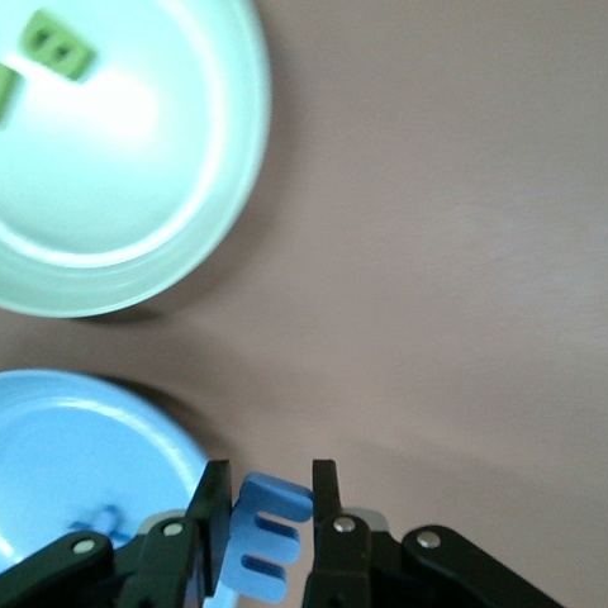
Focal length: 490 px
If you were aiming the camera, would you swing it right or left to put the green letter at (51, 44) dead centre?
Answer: Left.
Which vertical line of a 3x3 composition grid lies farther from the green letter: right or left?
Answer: Right.
